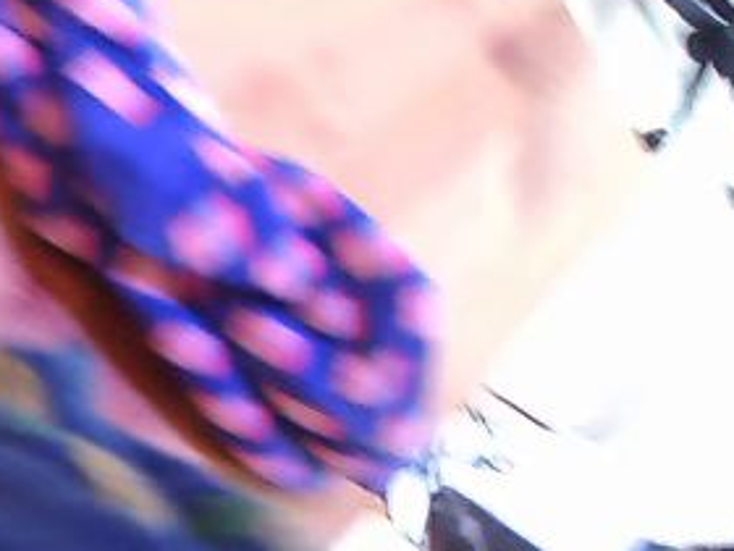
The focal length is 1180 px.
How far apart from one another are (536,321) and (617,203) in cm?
12.2

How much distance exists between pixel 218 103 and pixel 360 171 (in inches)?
3.24

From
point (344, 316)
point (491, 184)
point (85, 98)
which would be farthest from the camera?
point (491, 184)

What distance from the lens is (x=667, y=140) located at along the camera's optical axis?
93.53 inches

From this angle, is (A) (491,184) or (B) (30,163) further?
(A) (491,184)

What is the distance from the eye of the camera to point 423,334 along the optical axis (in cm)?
39.8

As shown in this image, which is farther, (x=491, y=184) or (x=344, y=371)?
(x=491, y=184)

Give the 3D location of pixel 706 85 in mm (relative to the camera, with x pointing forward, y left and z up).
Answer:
(2424, -648, 368)

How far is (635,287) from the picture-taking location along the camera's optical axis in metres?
2.214

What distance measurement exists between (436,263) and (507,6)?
0.179 meters

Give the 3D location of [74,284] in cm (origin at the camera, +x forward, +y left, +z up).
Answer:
(40.0, 10.1, -0.3)

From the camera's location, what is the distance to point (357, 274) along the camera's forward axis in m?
0.396

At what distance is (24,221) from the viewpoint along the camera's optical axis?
0.392 m

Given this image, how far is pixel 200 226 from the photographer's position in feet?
1.218

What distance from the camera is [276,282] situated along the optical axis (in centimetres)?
38.3

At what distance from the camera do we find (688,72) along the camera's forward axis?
253.0 centimetres

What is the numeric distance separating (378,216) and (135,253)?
6.95 inches

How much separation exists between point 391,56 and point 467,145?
0.203 feet

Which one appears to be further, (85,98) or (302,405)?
(302,405)

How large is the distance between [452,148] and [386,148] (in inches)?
1.95

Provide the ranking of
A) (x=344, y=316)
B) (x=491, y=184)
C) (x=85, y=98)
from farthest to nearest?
(x=491, y=184) > (x=344, y=316) > (x=85, y=98)

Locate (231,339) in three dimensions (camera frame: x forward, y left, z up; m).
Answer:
(0.397, 0.045, -0.022)

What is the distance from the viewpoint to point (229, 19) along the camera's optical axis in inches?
19.41
